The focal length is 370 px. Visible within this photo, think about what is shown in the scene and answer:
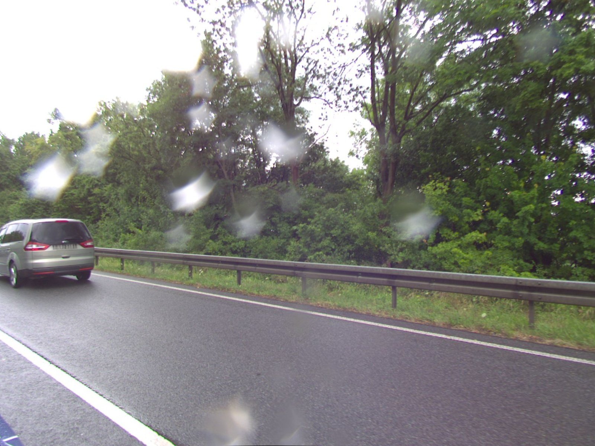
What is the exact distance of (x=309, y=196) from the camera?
41.6ft

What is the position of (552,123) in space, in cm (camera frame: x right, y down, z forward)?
(557, -211, 850)

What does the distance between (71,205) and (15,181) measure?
19.9 metres

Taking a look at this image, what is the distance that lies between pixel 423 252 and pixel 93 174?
873 inches

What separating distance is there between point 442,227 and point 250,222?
6687mm

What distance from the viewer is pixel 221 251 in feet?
44.2

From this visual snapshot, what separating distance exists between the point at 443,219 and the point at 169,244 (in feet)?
36.5

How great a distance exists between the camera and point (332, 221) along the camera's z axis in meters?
11.1

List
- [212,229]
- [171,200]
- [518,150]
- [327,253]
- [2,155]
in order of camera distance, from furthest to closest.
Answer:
1. [2,155]
2. [171,200]
3. [212,229]
4. [327,253]
5. [518,150]

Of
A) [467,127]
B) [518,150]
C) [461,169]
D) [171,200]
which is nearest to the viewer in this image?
[518,150]

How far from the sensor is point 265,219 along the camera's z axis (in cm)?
1357

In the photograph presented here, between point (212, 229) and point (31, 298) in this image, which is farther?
point (212, 229)

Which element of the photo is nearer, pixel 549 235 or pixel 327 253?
pixel 549 235

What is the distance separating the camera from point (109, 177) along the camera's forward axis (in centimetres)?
2293

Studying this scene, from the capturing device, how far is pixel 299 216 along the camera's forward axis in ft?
42.2

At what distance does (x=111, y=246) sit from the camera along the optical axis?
9103 mm

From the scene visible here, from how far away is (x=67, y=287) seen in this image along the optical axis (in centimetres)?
886

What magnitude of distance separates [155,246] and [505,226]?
42.4 feet

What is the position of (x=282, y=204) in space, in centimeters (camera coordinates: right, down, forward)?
(-54, -63, 1342)

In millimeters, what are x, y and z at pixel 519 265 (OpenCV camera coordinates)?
(4403, 830, 7679)

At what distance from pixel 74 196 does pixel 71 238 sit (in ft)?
58.5

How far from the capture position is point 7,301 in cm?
714

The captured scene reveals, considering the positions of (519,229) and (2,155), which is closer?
(519,229)
